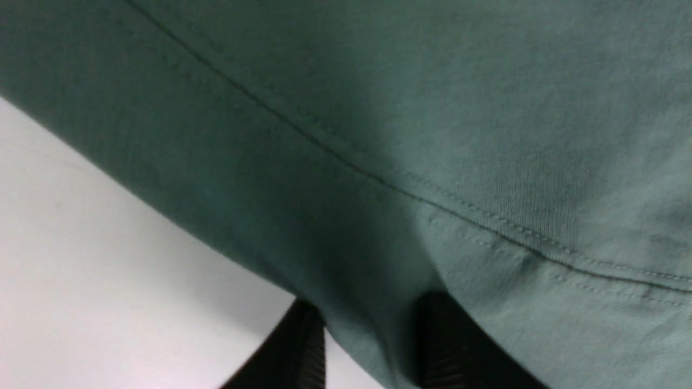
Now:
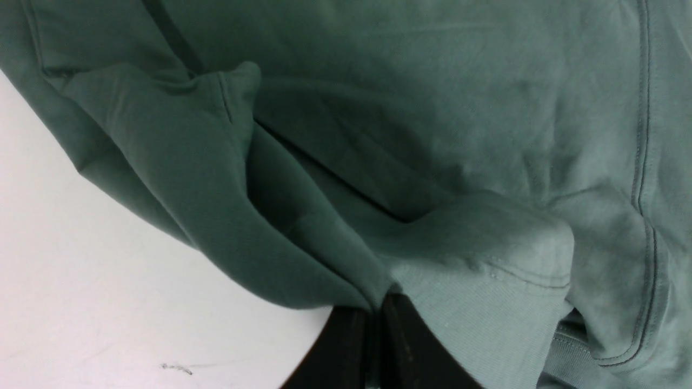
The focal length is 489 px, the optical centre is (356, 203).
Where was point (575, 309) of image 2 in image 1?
out of view
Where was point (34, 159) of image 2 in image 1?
out of view
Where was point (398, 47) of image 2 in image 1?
out of view
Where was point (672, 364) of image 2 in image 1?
out of view
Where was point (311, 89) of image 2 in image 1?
out of view
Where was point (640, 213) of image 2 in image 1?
out of view
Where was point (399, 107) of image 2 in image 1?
out of view
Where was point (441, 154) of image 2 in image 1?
out of view
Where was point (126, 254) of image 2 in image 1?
out of view
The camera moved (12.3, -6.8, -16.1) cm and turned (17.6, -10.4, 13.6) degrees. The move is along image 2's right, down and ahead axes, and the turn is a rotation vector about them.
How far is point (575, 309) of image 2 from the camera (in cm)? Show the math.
Same point in image 1: out of view, so can't triangulate
Estimated depth: about 23.0 cm
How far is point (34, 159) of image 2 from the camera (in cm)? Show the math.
Same point in image 1: out of view, so can't triangulate
Estimated depth: about 24.7 cm
